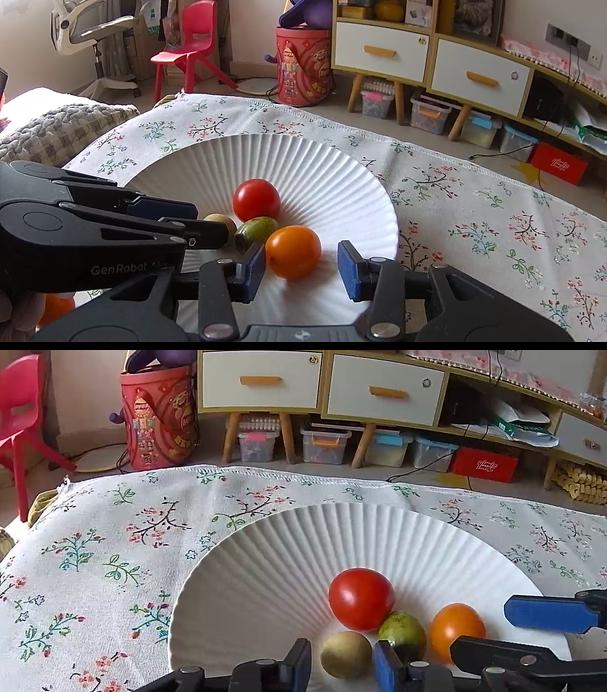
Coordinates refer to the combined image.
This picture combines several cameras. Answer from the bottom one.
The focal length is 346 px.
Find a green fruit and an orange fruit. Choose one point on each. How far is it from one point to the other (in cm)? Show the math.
Green fruit: pixel (400, 629), depth ≈ 17.4 cm
Orange fruit: pixel (457, 629), depth ≈ 16.9 cm
Offset across the image ≈ 2.9 cm
Depth offset = 17.4 - 16.9 = 0.5 cm
Total distance = √(offset across the image² + depth offset²) = √(2.9² + 0.5²) = 2.9 cm
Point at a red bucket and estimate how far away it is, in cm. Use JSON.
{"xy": [161, 414], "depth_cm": 90.2}
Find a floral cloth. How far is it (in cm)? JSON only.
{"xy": [90, 547], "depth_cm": 21.7}
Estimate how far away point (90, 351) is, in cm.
87.7
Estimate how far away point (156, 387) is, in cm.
83.9
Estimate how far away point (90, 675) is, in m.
0.148
